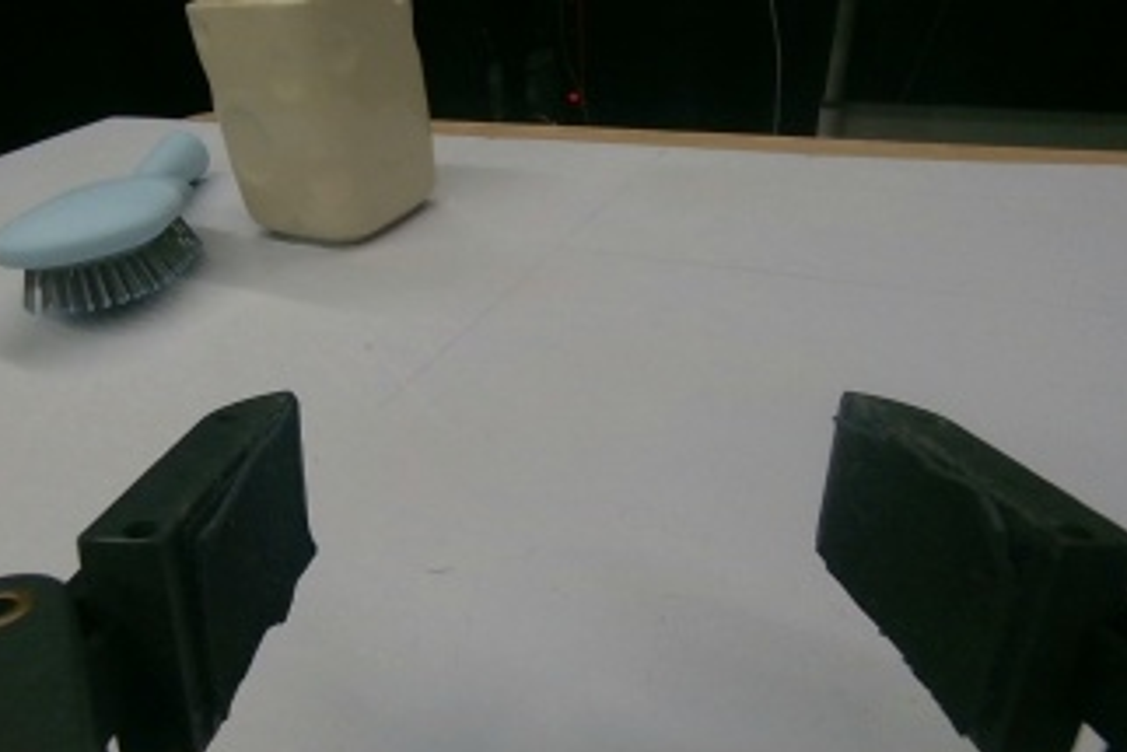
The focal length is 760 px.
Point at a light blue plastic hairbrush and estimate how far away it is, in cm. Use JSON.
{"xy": [99, 246], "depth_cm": 29.9}
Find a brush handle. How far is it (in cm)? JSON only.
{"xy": [176, 145], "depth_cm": 47.3}
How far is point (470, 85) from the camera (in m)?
1.836
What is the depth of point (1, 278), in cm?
38.4
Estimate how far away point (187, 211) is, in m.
0.439
